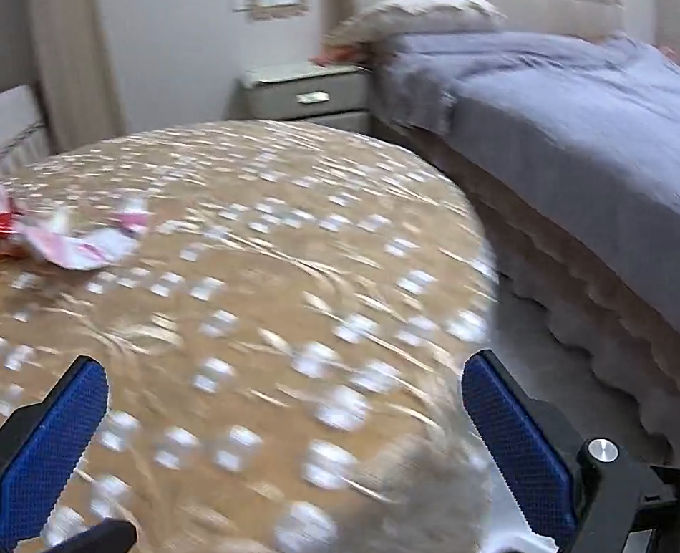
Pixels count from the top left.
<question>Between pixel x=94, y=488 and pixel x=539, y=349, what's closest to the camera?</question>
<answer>pixel x=94, y=488</answer>
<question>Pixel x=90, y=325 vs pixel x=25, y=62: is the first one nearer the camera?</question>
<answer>yes</answer>
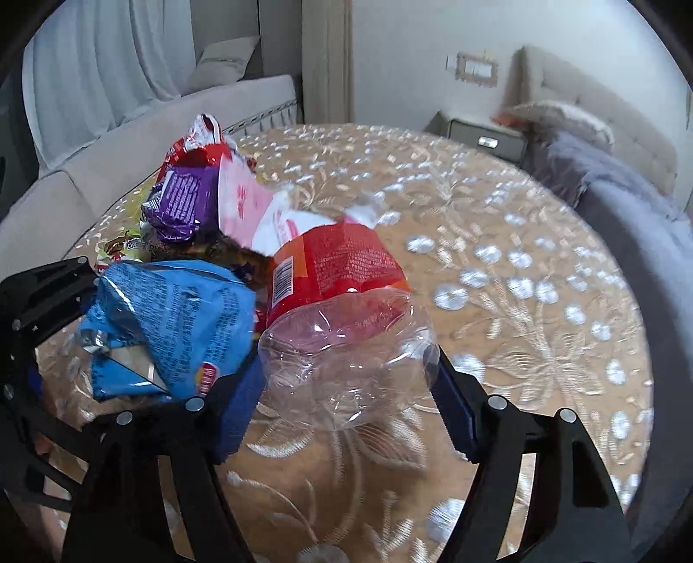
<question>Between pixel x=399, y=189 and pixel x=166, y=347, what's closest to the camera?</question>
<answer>pixel x=166, y=347</answer>
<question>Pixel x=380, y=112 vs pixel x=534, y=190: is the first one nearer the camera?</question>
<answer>no</answer>
